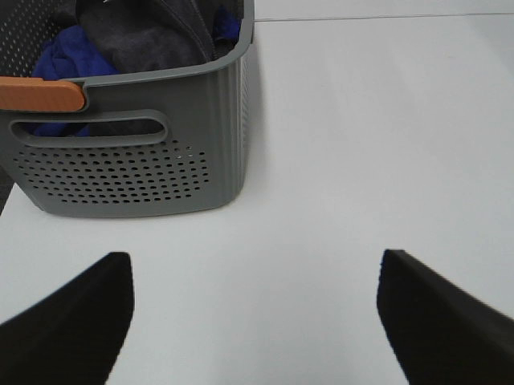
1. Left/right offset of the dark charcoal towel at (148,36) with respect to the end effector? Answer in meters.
Best guess: 0.115 m left.
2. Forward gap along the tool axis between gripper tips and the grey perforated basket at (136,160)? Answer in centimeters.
Around 23.4 cm to go.
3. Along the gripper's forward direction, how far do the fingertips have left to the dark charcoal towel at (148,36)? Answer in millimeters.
379 mm along the approach axis.
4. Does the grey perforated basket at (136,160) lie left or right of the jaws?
That's left.
